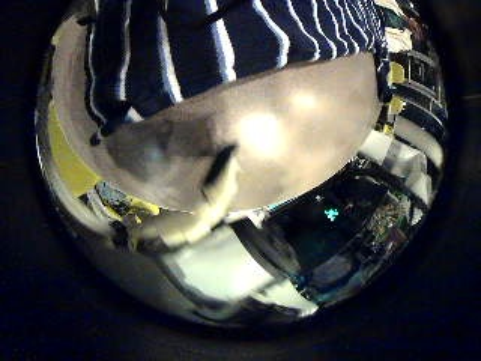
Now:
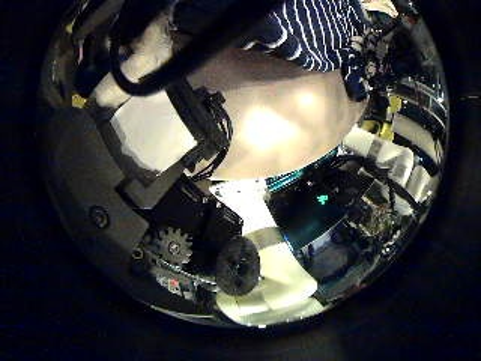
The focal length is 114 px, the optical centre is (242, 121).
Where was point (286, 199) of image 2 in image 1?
[289, 214]
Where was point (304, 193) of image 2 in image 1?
[310, 207]
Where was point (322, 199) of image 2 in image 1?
[331, 214]
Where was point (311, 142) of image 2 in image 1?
[335, 150]
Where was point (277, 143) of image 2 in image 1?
[289, 158]
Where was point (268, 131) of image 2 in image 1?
[274, 137]
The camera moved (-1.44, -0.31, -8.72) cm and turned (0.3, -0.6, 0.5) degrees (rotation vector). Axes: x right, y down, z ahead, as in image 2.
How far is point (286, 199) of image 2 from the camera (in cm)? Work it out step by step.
In image 1: (289, 214)
Lens distortion: too large to triangulate
Depth by eye ≈ 34.9 cm
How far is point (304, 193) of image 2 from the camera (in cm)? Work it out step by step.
In image 1: (310, 207)
Lens distortion: too large to triangulate
Depth by eye ≈ 33.4 cm
